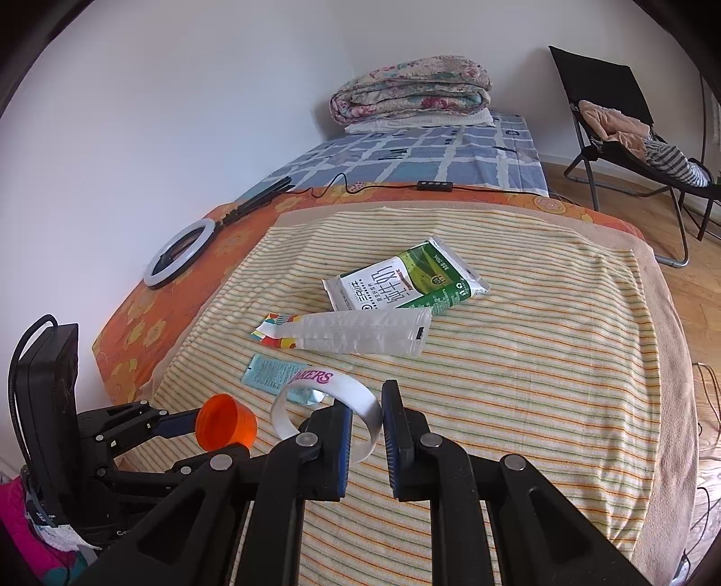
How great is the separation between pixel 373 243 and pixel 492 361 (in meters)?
0.221

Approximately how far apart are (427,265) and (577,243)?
215 mm

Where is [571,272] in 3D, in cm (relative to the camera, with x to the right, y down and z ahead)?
(23.9, -4.7, 25.0)

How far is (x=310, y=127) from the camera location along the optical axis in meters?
1.128

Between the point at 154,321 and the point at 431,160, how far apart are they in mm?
776

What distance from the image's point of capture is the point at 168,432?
160 millimetres

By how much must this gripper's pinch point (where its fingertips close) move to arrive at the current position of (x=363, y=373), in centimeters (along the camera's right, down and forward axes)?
(0.0, 1.7, 11.6)

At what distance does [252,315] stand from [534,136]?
1718 millimetres

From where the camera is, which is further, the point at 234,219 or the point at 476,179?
the point at 234,219

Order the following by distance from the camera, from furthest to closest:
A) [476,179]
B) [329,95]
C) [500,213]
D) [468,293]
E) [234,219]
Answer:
[329,95], [234,219], [476,179], [500,213], [468,293]

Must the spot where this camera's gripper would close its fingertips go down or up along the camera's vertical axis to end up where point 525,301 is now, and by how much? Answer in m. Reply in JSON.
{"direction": "up", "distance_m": 0.049}

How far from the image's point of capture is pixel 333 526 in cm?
16.1

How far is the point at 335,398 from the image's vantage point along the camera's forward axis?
0.101 meters

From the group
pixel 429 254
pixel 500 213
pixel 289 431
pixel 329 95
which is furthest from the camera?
pixel 329 95

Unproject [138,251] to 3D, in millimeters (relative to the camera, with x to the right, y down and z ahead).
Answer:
(-676, -188, 617)

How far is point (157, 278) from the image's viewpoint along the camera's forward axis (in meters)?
0.527

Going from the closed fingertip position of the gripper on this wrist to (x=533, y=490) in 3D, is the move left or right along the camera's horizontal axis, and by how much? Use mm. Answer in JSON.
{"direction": "right", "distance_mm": 43}

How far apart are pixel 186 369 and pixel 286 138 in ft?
3.684

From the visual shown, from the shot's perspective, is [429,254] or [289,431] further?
[429,254]

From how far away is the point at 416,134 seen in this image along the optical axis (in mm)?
916

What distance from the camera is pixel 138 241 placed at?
2.000 ft

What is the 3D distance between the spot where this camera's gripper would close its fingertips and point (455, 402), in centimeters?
11.1

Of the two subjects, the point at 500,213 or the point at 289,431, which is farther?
the point at 500,213

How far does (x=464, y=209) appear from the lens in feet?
1.181

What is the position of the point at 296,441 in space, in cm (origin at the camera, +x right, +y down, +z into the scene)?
(-2.1, 4.0, 7.9)

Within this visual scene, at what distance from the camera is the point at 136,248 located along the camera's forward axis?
23.98 inches

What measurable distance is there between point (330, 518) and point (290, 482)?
0.151 metres
